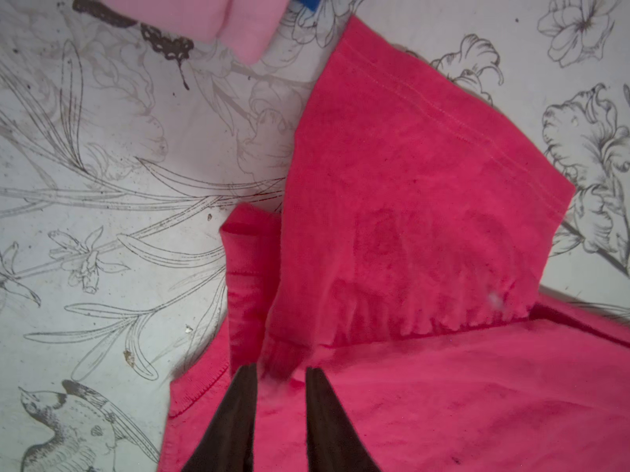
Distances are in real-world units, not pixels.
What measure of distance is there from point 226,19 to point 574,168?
0.811 ft

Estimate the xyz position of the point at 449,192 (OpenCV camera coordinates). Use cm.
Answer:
(8.6, -2.7, 18.5)

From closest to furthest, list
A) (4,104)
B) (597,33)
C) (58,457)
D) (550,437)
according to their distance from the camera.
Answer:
(4,104) < (58,457) < (597,33) < (550,437)

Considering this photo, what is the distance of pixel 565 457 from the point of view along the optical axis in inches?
10.09

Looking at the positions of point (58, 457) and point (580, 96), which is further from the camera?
point (580, 96)

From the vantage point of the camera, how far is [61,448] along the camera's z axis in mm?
159

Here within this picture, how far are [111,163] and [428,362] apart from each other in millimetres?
234

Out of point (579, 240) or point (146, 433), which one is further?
point (579, 240)

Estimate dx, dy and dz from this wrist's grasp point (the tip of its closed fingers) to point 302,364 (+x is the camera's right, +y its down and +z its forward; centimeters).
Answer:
(0.3, 2.7, 7.4)

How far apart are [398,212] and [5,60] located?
233 mm

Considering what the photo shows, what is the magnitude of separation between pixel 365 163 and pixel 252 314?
0.12 m

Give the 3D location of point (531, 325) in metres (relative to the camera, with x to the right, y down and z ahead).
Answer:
(0.154, 0.060, 0.213)

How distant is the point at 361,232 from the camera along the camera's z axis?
6.83 inches

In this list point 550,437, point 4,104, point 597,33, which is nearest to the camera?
point 4,104

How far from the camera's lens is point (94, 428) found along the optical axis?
16.2cm

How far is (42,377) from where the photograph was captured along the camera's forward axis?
149mm

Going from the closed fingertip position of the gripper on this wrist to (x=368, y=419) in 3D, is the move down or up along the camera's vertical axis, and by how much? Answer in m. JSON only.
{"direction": "down", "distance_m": 0.077}

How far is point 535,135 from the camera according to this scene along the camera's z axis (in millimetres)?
199

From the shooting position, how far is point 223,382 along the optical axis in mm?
175

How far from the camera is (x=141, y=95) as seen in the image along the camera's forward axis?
137 mm

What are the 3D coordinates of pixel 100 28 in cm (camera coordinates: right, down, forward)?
(-11.5, -10.4, 12.7)

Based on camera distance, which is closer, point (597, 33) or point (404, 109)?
point (404, 109)

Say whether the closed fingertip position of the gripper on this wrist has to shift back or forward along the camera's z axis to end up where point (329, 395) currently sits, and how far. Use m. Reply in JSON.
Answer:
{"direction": "back", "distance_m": 0.017}

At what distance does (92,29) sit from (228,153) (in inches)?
3.60

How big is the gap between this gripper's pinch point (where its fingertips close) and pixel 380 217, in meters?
0.11

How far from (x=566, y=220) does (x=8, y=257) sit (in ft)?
1.21

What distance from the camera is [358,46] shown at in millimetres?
159
